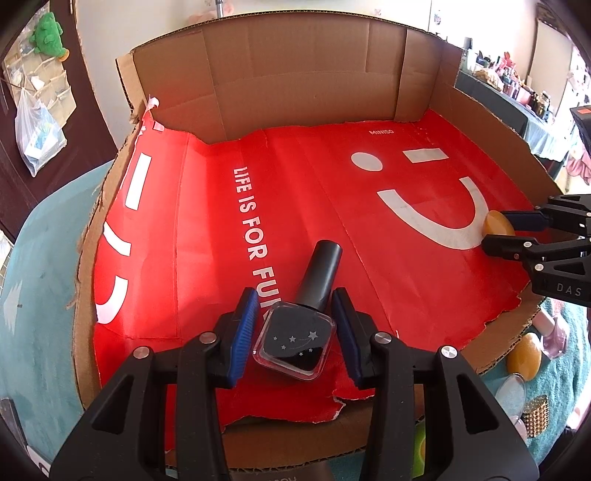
the black cap at pixel (321, 273) grasp width (cm) = 1.6
3D dist the black cap at pixel (321, 273) to the square nail polish bottle at pixel (295, 344) (cm) = 4.0
point-to-point distance the cardboard box at pixel (295, 81)–the red liner at pixel (207, 229) (cm) = 16.9
